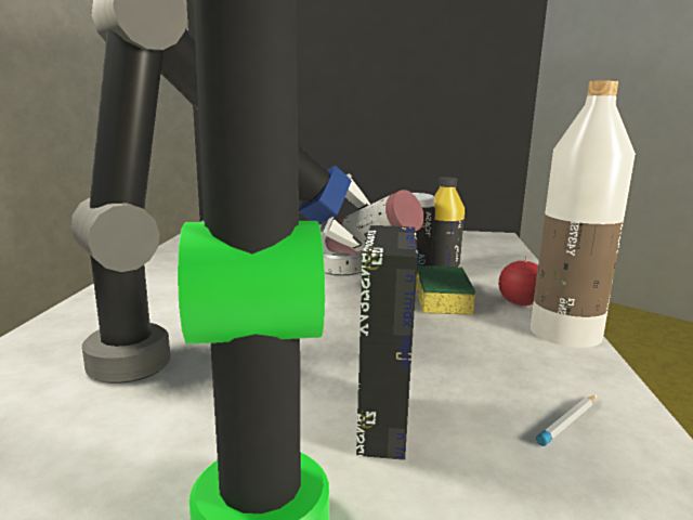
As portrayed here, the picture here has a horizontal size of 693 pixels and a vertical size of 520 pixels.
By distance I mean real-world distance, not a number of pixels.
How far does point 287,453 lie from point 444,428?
200 mm

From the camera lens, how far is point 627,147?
58.7 cm

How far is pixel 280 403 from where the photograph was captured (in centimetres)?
31.2

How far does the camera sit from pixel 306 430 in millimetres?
470

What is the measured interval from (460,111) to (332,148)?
29.7 cm

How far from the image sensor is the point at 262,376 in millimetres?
301

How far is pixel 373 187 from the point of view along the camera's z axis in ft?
4.023

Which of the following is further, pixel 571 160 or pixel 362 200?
pixel 362 200

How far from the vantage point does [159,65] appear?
1.674ft

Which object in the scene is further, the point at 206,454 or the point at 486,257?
the point at 486,257

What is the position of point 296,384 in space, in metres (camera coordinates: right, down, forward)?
(-0.031, 0.076, 0.322)

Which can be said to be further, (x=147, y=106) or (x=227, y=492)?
(x=147, y=106)

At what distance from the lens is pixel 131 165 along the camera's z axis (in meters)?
0.507

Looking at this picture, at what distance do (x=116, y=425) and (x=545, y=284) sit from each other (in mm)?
502

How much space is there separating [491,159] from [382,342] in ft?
2.884

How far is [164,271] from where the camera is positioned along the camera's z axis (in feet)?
2.943

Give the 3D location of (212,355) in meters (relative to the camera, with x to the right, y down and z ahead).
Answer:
(-0.079, 0.057, 0.312)

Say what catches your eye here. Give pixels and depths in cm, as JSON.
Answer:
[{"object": "bottle", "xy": [378, 213], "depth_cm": 68.8}, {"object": "pencil", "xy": [564, 421], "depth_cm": 47.5}]
